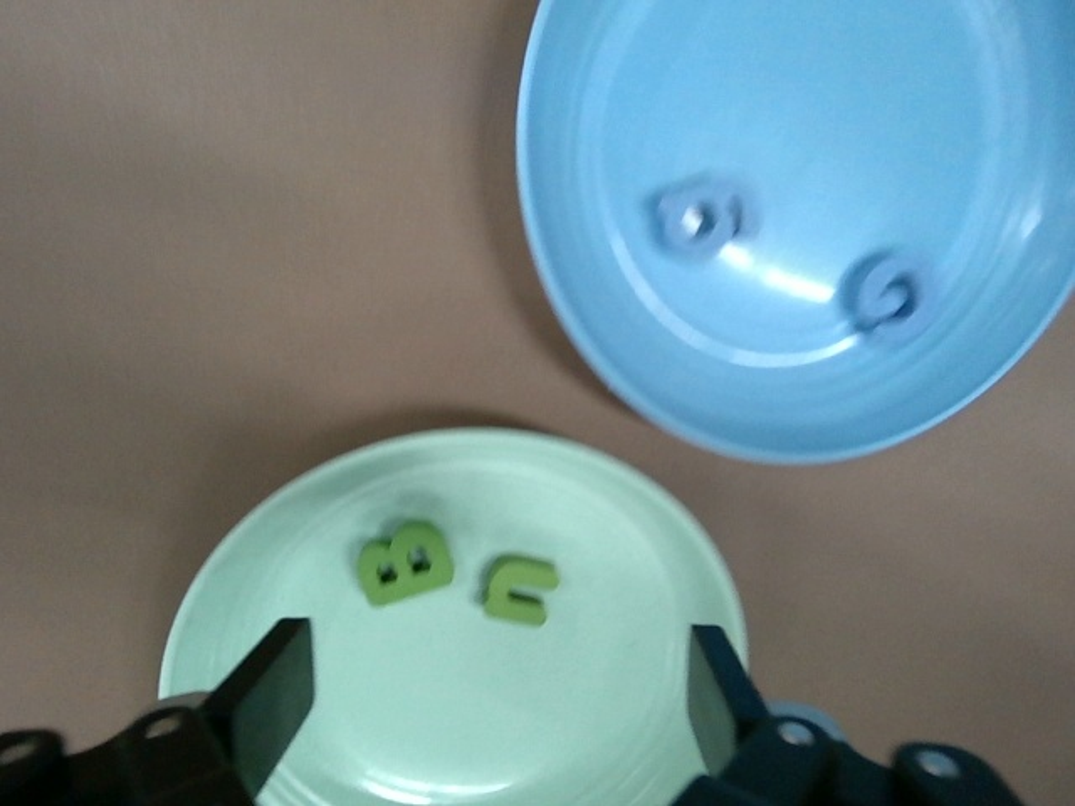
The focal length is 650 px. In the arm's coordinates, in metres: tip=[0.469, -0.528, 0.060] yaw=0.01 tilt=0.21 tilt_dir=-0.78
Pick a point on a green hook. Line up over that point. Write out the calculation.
Green hook: at (514, 590)
Where the gripper would land: (486, 552)
Offset right in the image ≈ 0.009 m
Offset up in the image ≈ -0.016 m
Image right, in the arm's axes = (cos(yaw), sin(yaw)) = (cos(0.01), sin(0.01)) = (1.000, 0.010)
Image up, in the arm's axes = (-sin(yaw), cos(yaw)) = (-0.010, 1.000)
Move = offset right · image right + offset up · image up = 0.009 · (1.000, 0.010) + (-0.016) · (-0.010, 1.000) = (0.009, -0.016) m
Goal = tip + move = (0.469, -0.528) + (0.009, -0.016) = (0.478, -0.544) m
Distance to move = √(0.009² + (-0.016)²) = 0.018 m
Already lined up (within 0.02 m)? 0.018 < 0.02, so yes
